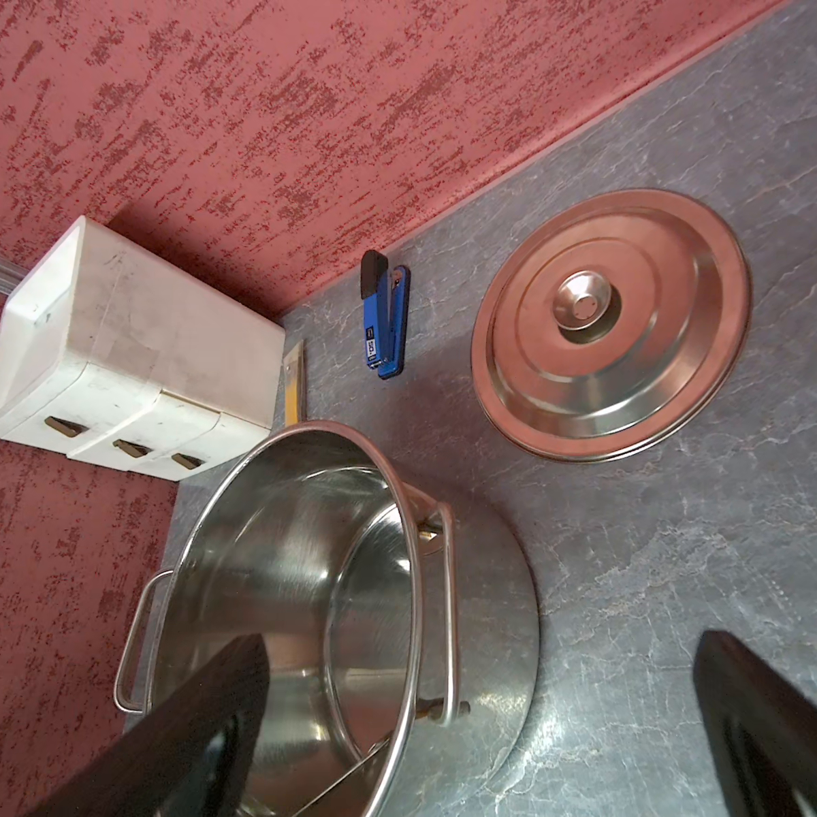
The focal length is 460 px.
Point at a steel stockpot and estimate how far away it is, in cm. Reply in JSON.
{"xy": [375, 574], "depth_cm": 46.9}
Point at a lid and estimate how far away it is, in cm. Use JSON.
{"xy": [615, 304], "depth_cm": 40.5}
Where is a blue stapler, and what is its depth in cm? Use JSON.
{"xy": [384, 287], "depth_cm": 57.5}
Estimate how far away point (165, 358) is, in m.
0.57
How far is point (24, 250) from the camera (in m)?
0.67
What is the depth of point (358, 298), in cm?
67.2
